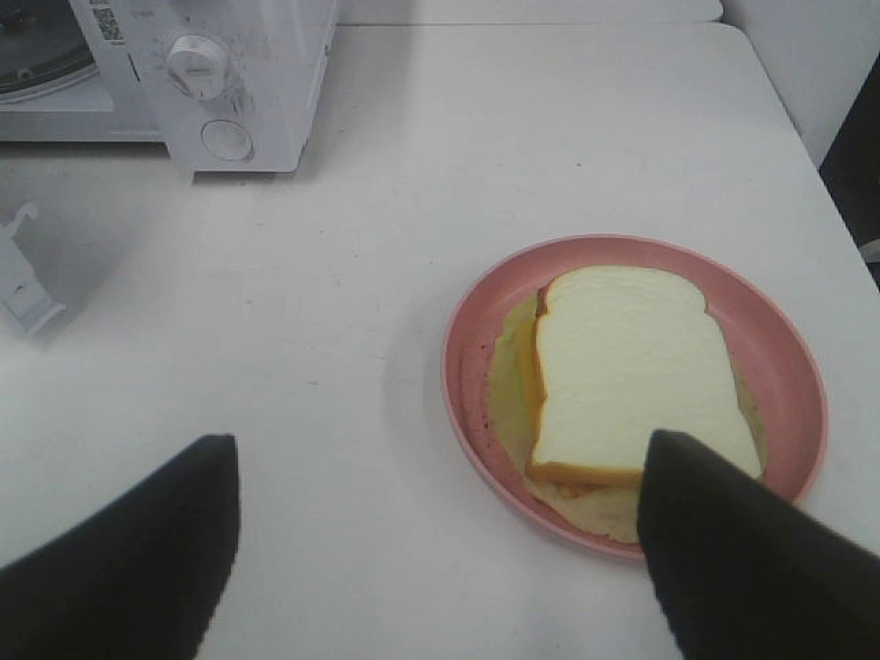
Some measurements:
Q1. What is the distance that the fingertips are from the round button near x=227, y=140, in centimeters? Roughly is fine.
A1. Roughly 44 cm.

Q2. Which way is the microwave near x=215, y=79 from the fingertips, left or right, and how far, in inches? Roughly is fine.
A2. 5 in to the left, more or less.

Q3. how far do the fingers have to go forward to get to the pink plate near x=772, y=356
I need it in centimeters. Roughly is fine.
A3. Roughly 27 cm ahead of the tips.

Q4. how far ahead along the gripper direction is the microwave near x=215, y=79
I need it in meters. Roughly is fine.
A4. 0.37 m ahead.

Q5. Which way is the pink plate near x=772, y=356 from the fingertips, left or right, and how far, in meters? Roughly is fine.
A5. It comes to 0.20 m to the right.

